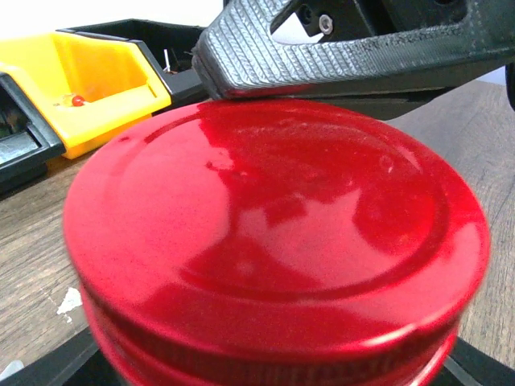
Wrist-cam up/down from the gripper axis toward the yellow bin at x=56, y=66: up
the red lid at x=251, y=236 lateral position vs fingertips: 0.2 cm to the left
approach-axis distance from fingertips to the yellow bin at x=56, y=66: 35.2 cm
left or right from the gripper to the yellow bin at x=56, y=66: left
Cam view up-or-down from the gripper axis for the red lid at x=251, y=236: up
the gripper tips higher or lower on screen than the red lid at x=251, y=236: lower
